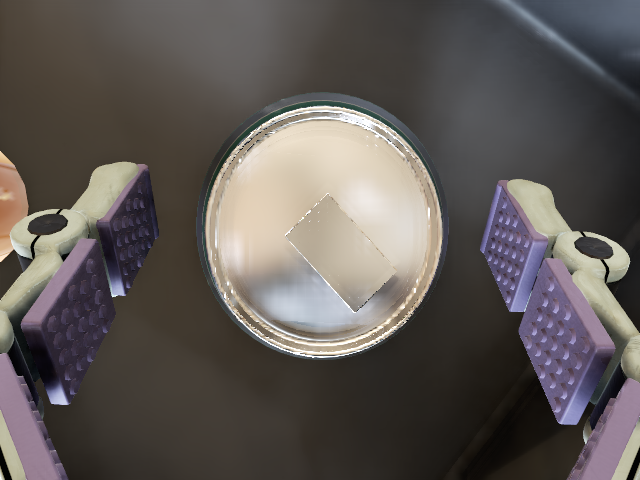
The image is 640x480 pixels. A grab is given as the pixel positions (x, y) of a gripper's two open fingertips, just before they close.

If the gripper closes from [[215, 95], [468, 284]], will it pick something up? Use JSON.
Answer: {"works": true}

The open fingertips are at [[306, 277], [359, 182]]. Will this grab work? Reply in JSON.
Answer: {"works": false, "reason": "too_narrow"}

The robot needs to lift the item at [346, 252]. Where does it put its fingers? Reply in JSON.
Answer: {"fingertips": [[171, 255], [472, 187]]}

